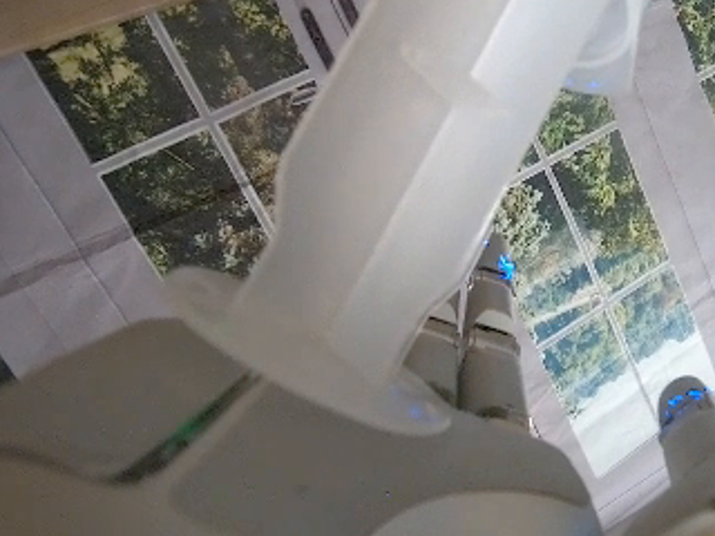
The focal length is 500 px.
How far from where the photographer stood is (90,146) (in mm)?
600

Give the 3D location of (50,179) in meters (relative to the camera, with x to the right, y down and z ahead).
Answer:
(-0.281, -0.078, 0.601)

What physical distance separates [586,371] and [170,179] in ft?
1.75

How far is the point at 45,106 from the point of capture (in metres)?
0.60

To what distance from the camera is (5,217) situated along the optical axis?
23.69 inches

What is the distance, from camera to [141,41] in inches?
23.43

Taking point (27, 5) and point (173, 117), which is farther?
point (173, 117)

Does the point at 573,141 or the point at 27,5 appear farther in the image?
the point at 573,141

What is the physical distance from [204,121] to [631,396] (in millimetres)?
610

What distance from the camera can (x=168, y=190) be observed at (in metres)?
0.60

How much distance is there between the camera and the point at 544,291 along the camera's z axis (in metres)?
0.62

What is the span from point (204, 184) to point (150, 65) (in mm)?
117

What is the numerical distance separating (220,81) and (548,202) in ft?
1.29

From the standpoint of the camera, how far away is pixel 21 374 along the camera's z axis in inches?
24.01

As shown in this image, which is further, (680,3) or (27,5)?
(680,3)

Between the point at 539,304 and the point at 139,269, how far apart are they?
44.8cm

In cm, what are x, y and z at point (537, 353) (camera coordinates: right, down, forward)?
(23.5, 10.5, 62.0)

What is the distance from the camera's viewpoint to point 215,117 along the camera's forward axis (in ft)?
1.97

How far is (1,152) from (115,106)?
10.4 centimetres

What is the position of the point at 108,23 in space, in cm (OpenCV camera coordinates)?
(-22.4, -21.7, 58.1)

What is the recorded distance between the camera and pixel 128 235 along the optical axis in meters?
0.60
